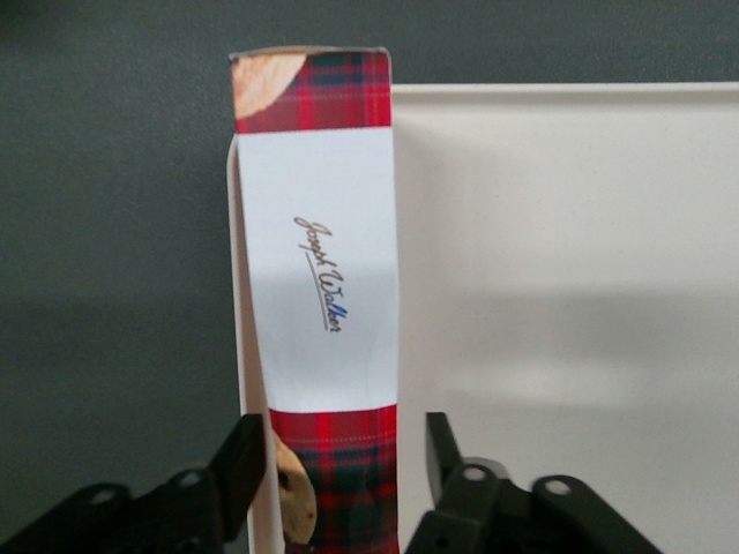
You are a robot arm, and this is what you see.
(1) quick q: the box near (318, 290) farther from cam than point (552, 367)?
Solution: No.
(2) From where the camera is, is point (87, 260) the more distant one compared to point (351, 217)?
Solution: Yes.
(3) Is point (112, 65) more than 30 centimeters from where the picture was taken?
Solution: No.
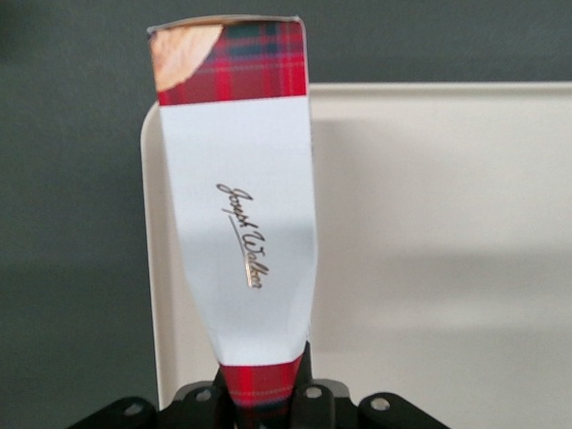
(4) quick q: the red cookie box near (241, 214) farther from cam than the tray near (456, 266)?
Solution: No.
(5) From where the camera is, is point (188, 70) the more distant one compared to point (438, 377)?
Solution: No.
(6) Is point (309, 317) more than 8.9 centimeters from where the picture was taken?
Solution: Yes.
